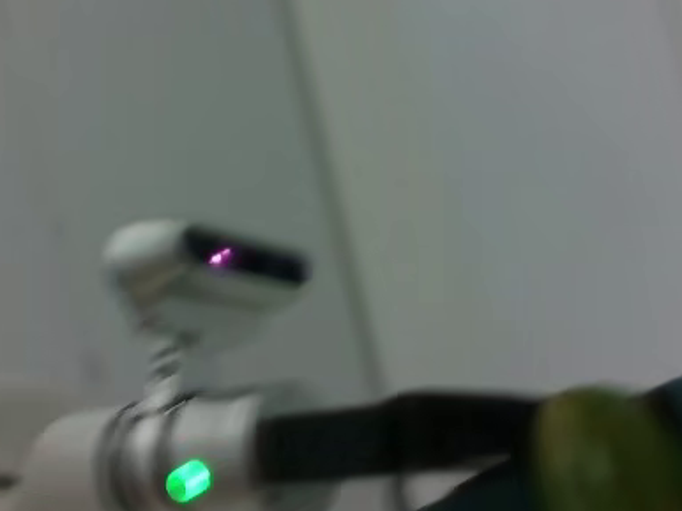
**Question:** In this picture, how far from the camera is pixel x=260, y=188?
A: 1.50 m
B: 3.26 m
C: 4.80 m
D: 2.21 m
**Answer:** A

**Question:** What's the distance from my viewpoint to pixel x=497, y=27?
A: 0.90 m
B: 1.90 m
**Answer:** A

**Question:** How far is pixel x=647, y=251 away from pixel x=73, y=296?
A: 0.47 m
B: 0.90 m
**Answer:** B

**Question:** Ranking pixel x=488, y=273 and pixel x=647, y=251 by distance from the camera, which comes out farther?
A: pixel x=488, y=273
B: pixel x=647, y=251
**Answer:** A

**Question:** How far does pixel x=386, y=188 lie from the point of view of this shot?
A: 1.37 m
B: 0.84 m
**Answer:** A

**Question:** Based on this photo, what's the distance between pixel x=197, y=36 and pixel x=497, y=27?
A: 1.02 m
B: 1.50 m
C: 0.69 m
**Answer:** C

